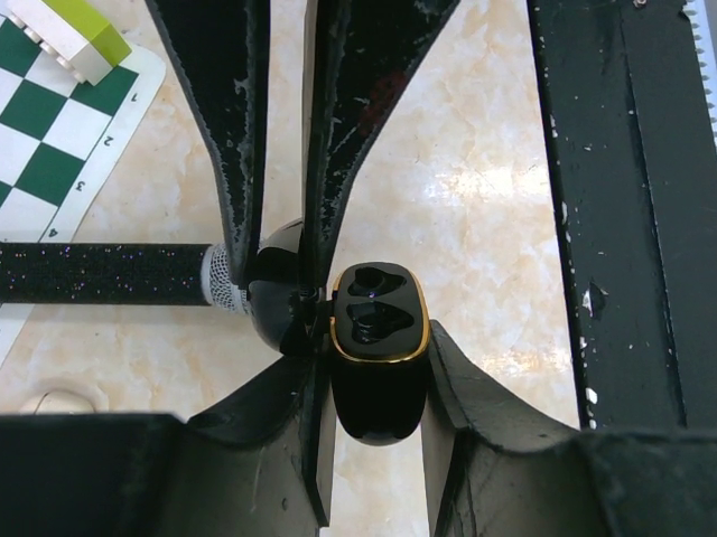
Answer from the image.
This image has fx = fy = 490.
Depth to the surface at [229, 69], please. A rough figure will do. Tell me briefly.
Close to 7 centimeters.
dist the surface at [229, 69] to the surface at [352, 30]? A rough figure will do. Answer in a sentence.
It comes to 2 centimeters.
Now find how far the surface at [379, 302] is from the surface at [292, 421]. A rough figure will do. Tell me briefly.
Straight line: 5 centimeters.
Could you check which is nearer to the camera, the surface at [292, 421] or the surface at [379, 302]? Answer in a sentence.
The nearer one is the surface at [292, 421].
What is the depth value of the surface at [696, 443]? A rough figure will do. Tell me briefly.
Roughly 3 centimeters from the viewpoint.
